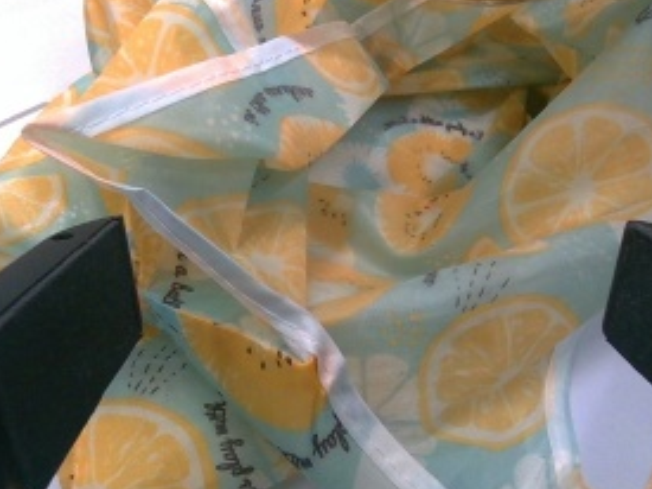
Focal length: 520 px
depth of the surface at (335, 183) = 0.190 m
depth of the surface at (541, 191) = 0.152 m
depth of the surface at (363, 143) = 0.197 m
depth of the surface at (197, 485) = 0.123 m
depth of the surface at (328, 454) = 0.113 m
